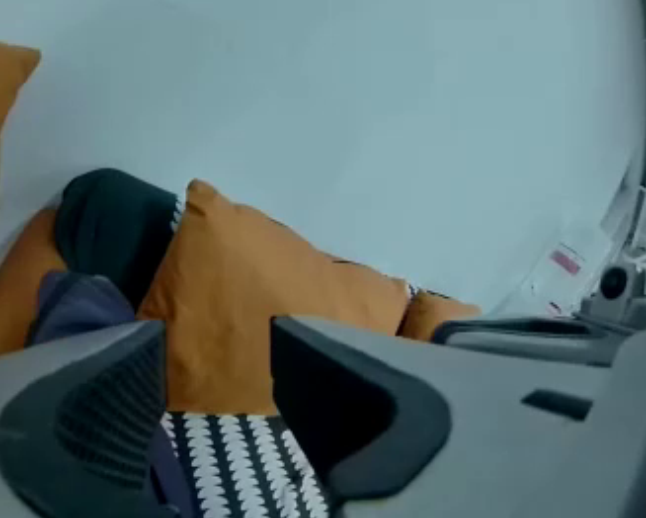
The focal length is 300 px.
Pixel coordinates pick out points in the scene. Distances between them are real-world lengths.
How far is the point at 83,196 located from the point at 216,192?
0.224 meters

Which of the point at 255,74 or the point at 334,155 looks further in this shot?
the point at 334,155

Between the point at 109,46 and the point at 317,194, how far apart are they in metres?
0.492

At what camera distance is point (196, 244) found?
38.2cm

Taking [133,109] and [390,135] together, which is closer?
[133,109]

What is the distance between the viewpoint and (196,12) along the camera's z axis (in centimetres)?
32.3

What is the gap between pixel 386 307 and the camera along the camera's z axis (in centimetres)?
63.1

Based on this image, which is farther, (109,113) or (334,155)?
(334,155)

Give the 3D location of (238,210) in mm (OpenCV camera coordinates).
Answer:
(-122, -68, 423)

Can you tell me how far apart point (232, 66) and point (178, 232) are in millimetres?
292

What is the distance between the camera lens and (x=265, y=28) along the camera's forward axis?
0.396m

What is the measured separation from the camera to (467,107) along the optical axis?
0.727m

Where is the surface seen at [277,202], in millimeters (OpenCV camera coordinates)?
(-91, -115, 612)

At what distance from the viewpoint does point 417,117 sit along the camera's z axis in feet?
2.162

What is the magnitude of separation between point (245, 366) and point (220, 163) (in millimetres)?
351

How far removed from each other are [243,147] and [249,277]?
0.814 ft

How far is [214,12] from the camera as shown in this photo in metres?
0.338

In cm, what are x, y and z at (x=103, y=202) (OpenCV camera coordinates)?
(-34.2, -7.5, 38.1)

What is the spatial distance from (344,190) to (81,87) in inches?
22.04

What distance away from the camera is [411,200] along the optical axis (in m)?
0.792

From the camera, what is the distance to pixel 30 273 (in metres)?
0.283
